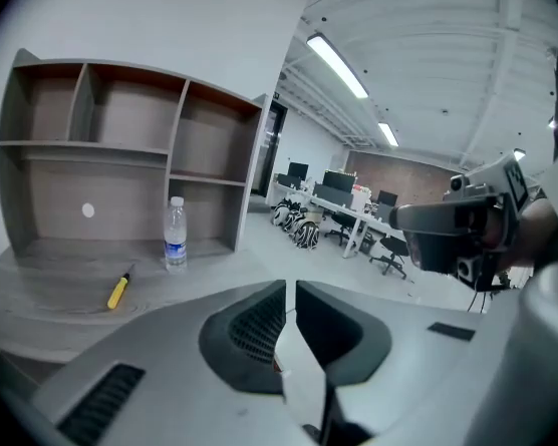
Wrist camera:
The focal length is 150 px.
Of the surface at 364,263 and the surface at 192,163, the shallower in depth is the surface at 192,163.
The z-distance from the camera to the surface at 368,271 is 214 centimeters.
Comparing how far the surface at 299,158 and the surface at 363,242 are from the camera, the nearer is the surface at 363,242.
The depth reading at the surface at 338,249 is 269 centimeters.
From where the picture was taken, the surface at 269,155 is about 363 centimeters away.
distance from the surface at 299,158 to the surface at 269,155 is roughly 94 centimeters
